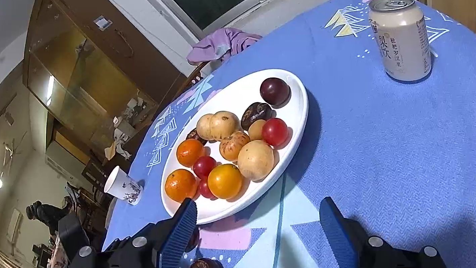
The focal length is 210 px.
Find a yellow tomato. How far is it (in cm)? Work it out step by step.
Location: (225, 180)
Opposite edges: (217, 166), (233, 197)
Size in pixels = sqrt((233 - 217)**2 + (197 - 166)**2) = 35 px
Actual size ~ 3.8 cm
Distance = focal length * actual size / size in pixels = 210 * 3.8 / 35 = 22.8 cm
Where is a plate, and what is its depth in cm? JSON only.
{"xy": [238, 96], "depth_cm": 35.2}
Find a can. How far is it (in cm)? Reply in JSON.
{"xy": [396, 18], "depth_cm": 13.3}
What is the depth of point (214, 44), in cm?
102.5
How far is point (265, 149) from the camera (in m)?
0.21
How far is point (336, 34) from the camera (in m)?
0.31
